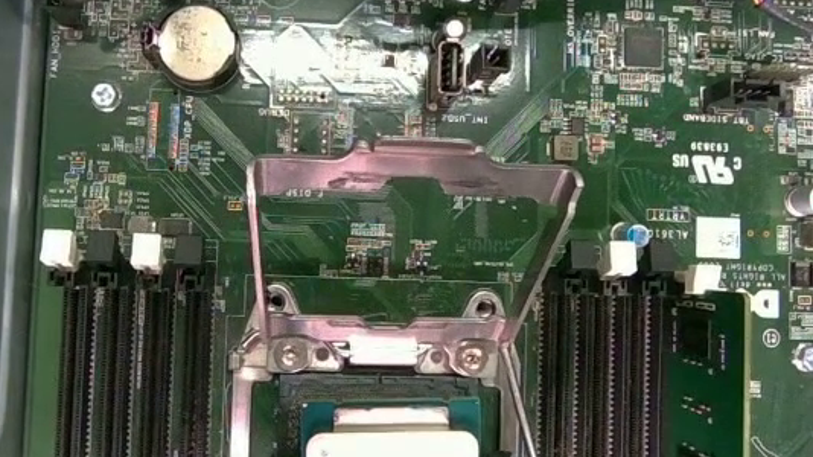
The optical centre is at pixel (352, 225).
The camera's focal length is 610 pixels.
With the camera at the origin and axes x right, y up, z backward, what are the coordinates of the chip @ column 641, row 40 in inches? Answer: (3.2, 2.1, -6.6)
